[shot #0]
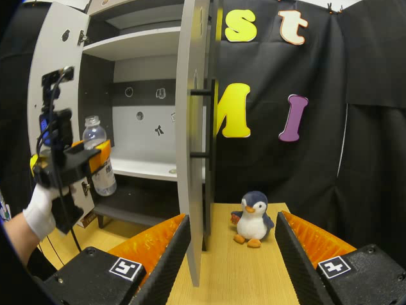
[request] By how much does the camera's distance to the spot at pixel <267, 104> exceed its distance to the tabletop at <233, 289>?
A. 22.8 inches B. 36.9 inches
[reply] A. 22.8 inches
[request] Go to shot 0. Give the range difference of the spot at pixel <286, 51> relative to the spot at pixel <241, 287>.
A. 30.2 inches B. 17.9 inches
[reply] B. 17.9 inches
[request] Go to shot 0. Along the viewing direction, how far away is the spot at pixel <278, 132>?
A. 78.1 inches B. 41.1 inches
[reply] B. 41.1 inches
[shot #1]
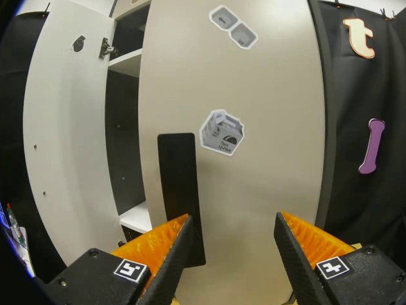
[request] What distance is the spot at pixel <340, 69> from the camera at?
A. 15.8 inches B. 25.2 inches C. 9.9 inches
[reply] B. 25.2 inches
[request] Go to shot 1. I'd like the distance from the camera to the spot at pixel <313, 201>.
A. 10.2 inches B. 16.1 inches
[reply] A. 10.2 inches
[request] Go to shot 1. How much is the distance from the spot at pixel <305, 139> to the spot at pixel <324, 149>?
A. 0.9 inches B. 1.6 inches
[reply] B. 1.6 inches
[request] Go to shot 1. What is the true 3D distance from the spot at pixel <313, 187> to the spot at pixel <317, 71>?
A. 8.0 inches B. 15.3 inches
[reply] A. 8.0 inches
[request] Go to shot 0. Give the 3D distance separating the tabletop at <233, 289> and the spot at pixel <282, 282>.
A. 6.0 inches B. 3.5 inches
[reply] A. 6.0 inches
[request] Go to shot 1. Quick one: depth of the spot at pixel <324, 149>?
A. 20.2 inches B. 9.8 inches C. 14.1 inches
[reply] B. 9.8 inches
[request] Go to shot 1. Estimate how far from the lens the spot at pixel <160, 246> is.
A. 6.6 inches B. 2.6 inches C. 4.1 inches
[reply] C. 4.1 inches
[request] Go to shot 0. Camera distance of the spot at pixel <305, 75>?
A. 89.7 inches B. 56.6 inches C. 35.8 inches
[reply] C. 35.8 inches
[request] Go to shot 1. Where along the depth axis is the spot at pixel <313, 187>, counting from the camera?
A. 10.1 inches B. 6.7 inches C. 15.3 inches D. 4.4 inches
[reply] A. 10.1 inches
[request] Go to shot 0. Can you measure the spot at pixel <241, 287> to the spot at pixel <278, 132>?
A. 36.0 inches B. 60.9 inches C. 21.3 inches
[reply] A. 36.0 inches
